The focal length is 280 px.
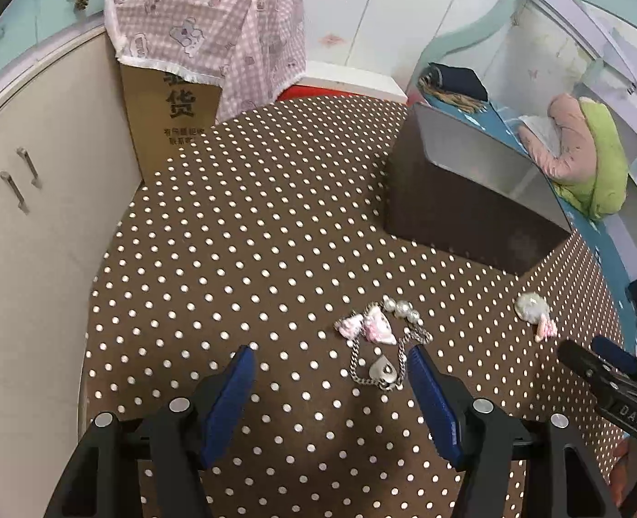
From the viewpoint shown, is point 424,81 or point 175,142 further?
point 424,81

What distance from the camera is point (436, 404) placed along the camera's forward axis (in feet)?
0.247

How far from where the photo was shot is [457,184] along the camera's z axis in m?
0.153

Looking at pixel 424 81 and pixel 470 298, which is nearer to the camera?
pixel 470 298

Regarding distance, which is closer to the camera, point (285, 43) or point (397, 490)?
point (397, 490)

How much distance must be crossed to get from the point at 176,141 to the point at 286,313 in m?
0.979

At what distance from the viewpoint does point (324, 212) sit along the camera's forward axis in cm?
20.2

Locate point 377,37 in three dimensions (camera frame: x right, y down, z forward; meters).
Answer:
(0.291, -1.201, 1.150)

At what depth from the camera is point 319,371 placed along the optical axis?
14.1cm

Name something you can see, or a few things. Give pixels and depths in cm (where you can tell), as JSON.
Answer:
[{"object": "brown polka-dot tablecloth", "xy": [250, 255], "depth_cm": 17.1}, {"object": "silver chain bracelet", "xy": [380, 370]}, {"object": "cream cabinet", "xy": [17, 228]}]

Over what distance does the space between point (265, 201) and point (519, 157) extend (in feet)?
0.778

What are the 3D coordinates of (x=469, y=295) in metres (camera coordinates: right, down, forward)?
(0.112, 0.026, 0.187)

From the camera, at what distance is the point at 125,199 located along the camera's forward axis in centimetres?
90.4

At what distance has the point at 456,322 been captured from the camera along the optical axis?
6.78 inches

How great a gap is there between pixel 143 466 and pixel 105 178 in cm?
97.6

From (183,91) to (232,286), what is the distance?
86.9 centimetres

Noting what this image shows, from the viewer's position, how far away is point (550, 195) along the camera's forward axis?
7.34 inches

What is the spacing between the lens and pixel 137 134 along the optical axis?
81.2cm
